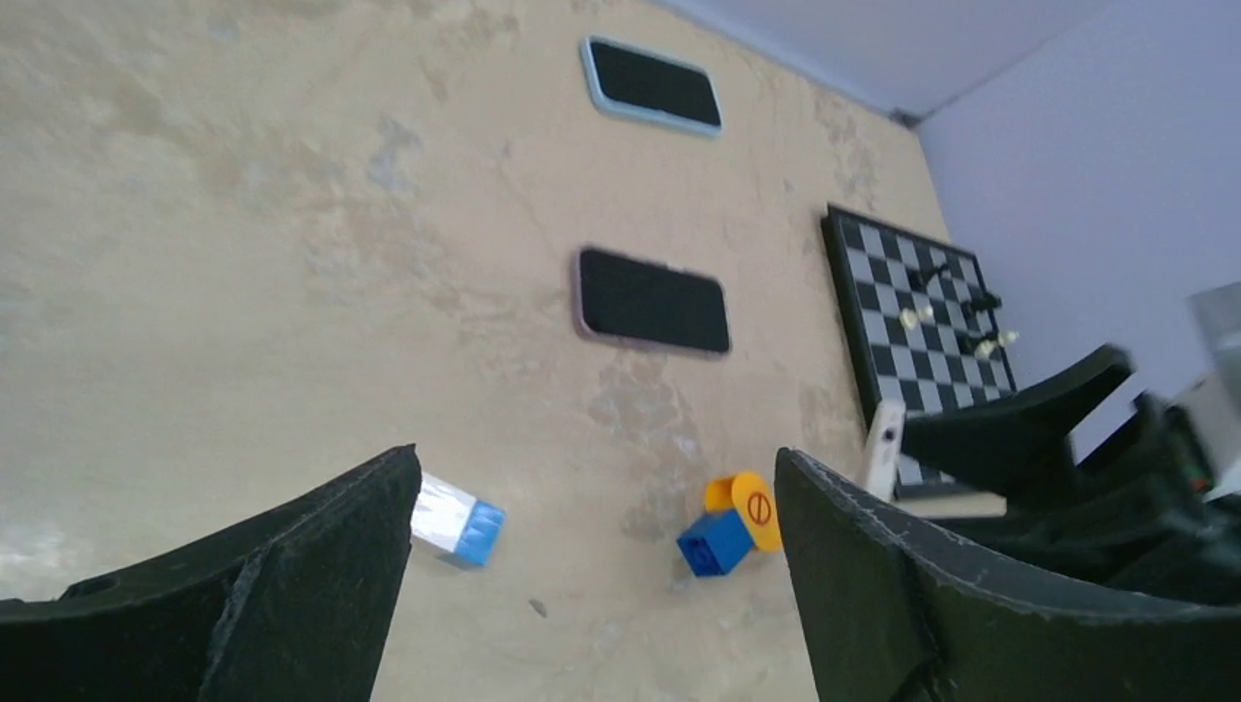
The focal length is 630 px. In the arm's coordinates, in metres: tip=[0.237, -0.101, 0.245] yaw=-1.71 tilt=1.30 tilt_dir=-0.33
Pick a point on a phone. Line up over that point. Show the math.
Phone: at (649, 306)
Going straight down, the gripper lands at: (356, 546)
Gap right in the picture: about 0.186 m
Gap up in the picture: about 0.193 m
Picture right, in the arm's axes = (cos(yaw), sin(yaw)) = (cos(-1.71), sin(-1.71)) = (-0.139, -0.990)
Picture up, in the arm's axes = (-sin(yaw), cos(yaw)) = (0.990, -0.139)
Move = gap right * picture right + gap up * picture up = 0.186 * (-0.139, -0.990) + 0.193 * (0.990, -0.139) = (0.165, -0.211) m
Target = tip + move = (0.237, -0.101) + (0.165, -0.211) = (0.402, -0.312) m
Distance to move = sqrt(0.165^2 + (-0.211)^2) = 0.268 m
Lined up before the move (within 0.02 m)? 0.268 >= 0.02, so no
